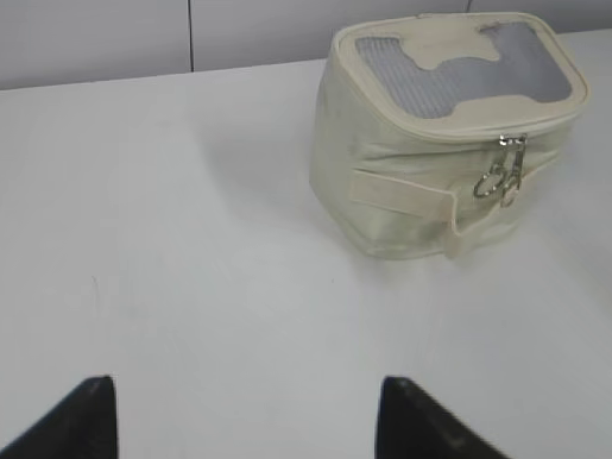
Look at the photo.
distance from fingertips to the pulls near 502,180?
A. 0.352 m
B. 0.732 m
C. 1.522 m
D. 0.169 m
A
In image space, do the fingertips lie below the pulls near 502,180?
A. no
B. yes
B
